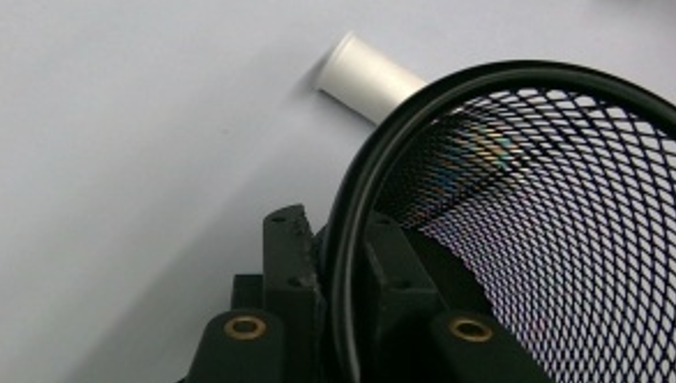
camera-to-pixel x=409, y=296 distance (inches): 3
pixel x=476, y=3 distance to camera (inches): 10
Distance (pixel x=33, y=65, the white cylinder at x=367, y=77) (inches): 5
